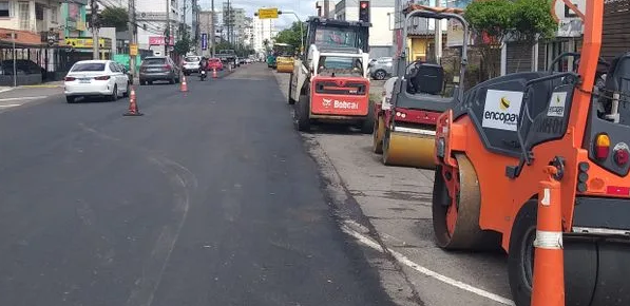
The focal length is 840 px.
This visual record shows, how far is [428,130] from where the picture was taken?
1372 centimetres

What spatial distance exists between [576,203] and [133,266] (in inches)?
147

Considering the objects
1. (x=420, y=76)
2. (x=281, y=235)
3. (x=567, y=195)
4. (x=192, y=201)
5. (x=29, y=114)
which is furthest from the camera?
(x=29, y=114)

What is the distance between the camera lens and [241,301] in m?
6.26

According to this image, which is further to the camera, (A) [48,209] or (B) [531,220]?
(A) [48,209]

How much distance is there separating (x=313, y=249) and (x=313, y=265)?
1.94 feet

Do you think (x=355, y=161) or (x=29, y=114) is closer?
(x=355, y=161)

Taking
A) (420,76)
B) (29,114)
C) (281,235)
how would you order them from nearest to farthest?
1. (281,235)
2. (420,76)
3. (29,114)

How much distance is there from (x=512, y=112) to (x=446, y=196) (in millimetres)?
1632

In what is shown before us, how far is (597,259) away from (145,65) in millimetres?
41779

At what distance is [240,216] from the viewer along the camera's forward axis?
9.40 meters

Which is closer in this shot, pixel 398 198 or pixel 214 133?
pixel 398 198

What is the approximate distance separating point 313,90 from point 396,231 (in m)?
10.1

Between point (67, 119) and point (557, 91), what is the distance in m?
17.8

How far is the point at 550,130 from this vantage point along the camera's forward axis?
5.88 metres

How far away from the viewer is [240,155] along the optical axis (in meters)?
14.8

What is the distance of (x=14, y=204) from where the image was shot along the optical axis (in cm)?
979

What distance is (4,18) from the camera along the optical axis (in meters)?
58.5

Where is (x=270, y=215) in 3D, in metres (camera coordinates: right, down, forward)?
(-0.50, 0.71, 9.52)

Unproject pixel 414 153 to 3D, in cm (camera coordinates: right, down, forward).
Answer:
(164, 1, 1393)

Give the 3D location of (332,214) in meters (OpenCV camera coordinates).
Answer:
(0.21, 0.72, 9.80)

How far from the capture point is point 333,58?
1982cm

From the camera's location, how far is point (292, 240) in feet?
27.4
